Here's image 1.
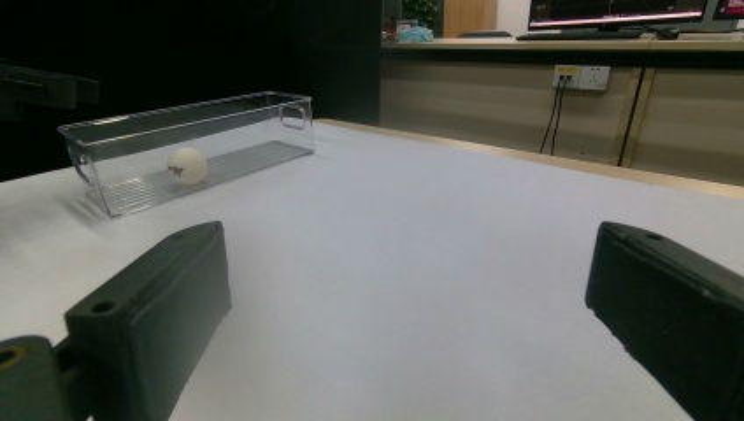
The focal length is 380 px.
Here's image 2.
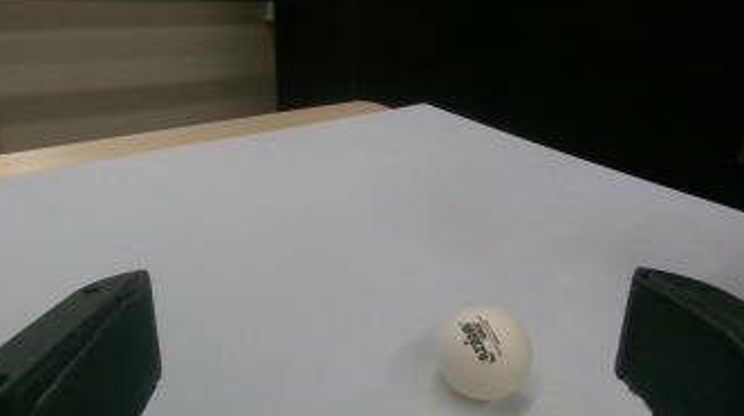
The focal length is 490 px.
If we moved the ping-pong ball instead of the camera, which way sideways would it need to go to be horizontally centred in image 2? Left
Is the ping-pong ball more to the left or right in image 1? Left
